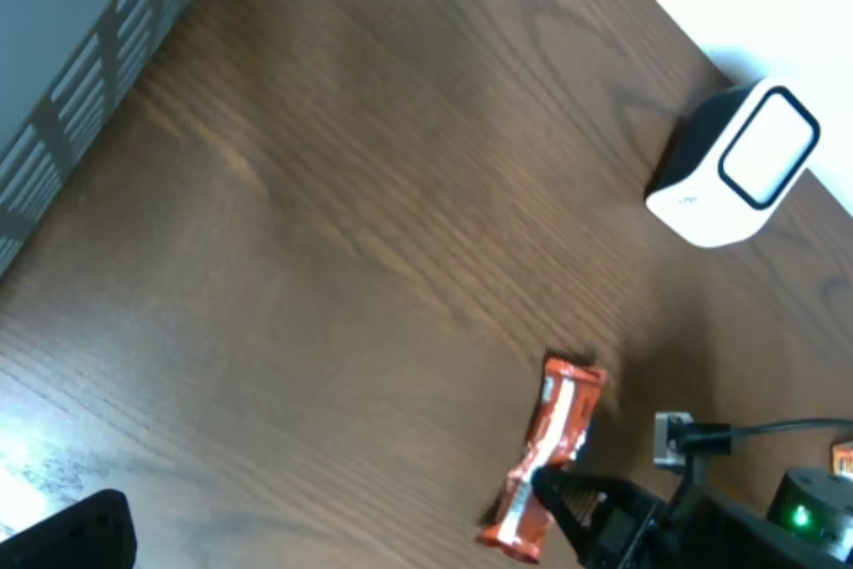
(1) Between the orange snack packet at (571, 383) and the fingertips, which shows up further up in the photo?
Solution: the orange snack packet at (571, 383)
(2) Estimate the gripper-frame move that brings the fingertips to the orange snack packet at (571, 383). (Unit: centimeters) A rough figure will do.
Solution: right: 14 cm, down: 18 cm, forward: 34 cm
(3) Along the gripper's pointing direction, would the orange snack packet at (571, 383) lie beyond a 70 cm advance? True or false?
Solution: false
